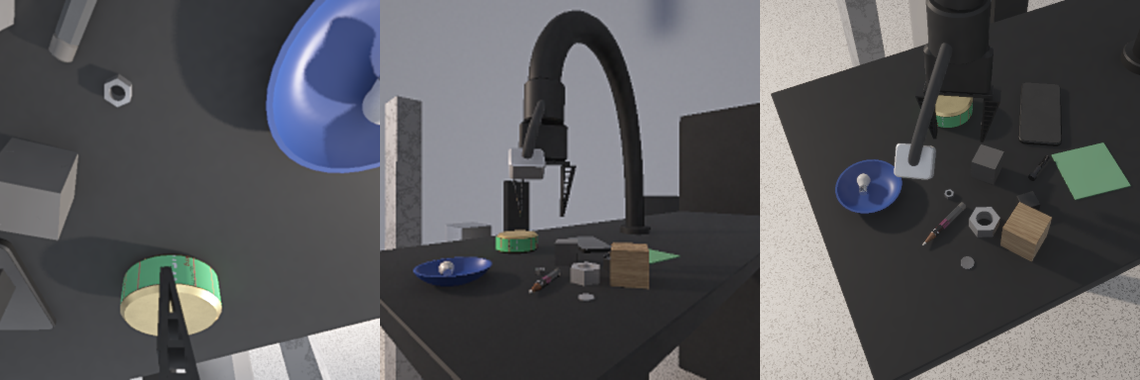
Between the spot at pixel (239, 32) and the can at (190, 289), the object deeper in the scene is the can at (190, 289).
The spot at pixel (341, 175) sits 20 centimeters from the camera.
The distance between the camera and the cube at (29, 189) comes out to 14 centimeters.
From where the picture was taken, the spot at pixel (342, 162) is about 17 centimeters away.
